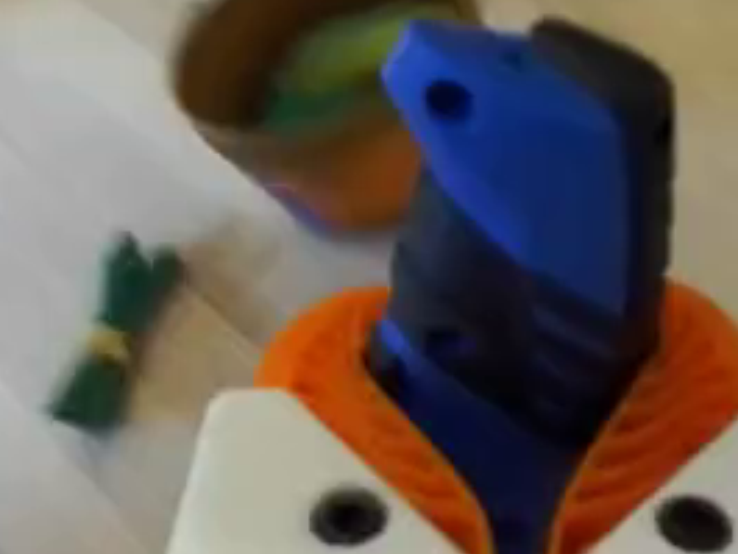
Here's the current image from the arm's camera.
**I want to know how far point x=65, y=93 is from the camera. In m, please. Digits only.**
0.621

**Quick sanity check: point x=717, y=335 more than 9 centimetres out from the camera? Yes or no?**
yes

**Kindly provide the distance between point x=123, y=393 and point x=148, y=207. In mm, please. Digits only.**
108

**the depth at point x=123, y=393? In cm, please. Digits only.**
48.7

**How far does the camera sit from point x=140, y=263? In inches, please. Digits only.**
20.0

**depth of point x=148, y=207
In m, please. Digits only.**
0.546

